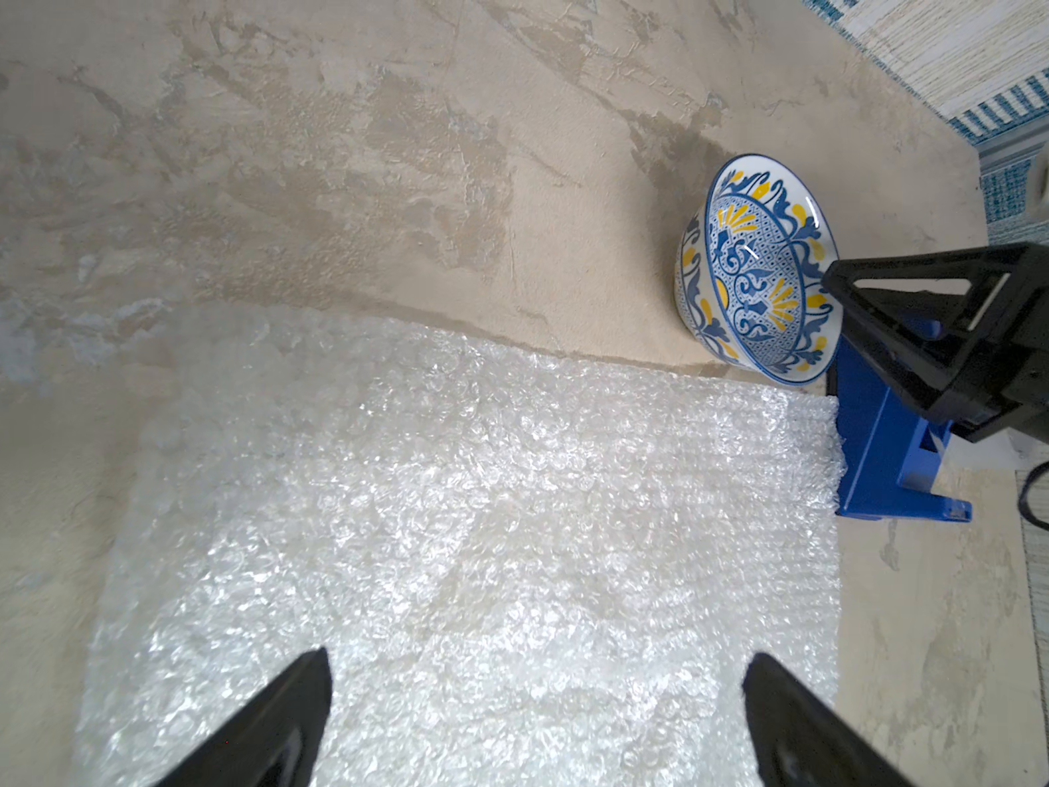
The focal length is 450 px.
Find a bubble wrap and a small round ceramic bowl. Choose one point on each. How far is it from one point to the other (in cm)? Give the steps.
Bubble wrap: pixel (543, 538), depth ~ 21.0 cm
Small round ceramic bowl: pixel (755, 253), depth ~ 28.3 cm
Difference across the image ~ 19.9 cm
Depth difference = 28.3 - 21.0 = 7.3 cm
Distance = sqrt(difference across the image**2 + depth difference**2) = sqrt(19.9**2 + 7.3**2) = 21.2 cm
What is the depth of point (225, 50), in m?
0.164
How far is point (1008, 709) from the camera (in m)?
0.449
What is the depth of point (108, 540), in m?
0.140
